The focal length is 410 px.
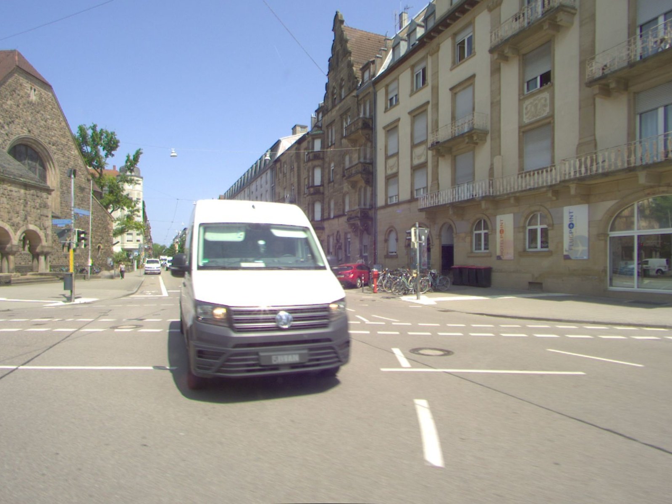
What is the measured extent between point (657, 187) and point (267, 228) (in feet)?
50.1

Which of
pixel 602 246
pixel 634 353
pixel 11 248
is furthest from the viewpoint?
pixel 11 248

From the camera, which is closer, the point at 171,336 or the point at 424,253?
the point at 171,336

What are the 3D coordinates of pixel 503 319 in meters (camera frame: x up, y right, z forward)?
(-1.98, 5.05, 12.60)

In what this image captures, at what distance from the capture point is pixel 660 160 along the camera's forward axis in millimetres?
14176

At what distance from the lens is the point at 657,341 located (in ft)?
29.6

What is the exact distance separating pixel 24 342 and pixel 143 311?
5846 millimetres

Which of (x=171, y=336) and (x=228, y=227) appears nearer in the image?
(x=228, y=227)

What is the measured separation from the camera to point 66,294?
20.8 metres

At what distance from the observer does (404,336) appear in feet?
29.8

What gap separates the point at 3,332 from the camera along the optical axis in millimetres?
9099

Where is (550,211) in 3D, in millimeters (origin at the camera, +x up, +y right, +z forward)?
(1746, 9624, 18888)

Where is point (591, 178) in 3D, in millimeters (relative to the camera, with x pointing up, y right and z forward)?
(2715, 9809, 16231)

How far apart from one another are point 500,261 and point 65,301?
69.3 ft

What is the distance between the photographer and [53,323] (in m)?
10.6

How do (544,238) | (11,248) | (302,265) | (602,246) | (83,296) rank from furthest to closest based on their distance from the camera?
(11,248) > (544,238) > (83,296) > (602,246) > (302,265)

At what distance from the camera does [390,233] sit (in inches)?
1254

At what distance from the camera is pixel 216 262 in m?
5.48

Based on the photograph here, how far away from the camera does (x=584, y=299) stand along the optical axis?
16.5 meters

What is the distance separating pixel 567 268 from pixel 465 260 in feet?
20.8

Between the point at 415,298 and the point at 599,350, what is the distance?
1122 cm

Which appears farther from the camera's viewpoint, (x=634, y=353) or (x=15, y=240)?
(x=15, y=240)

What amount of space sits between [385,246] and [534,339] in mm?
23207
